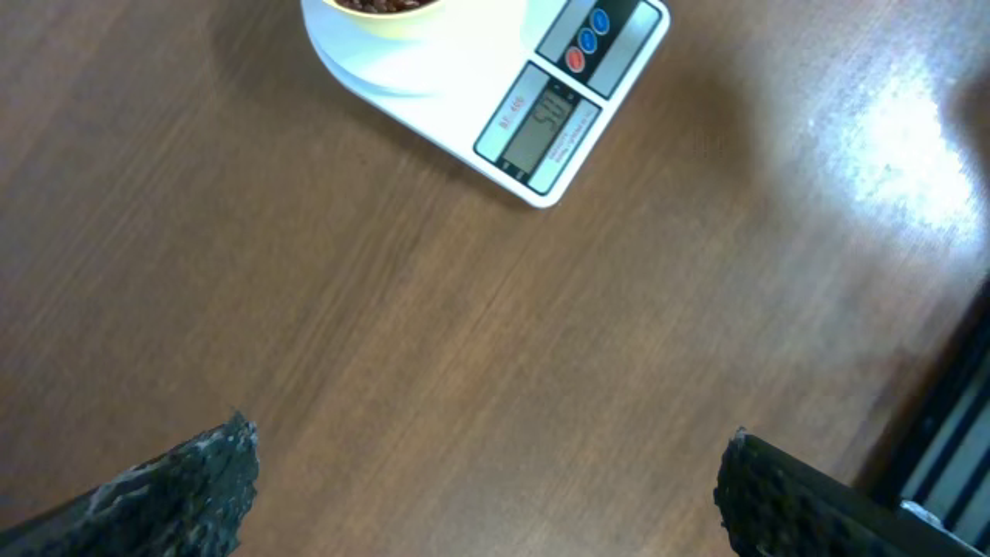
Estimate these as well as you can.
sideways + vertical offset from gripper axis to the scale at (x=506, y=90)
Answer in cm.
Right by 0.7 centimeters and up by 4.0 centimeters.
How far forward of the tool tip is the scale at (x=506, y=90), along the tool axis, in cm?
26.1 centimeters.
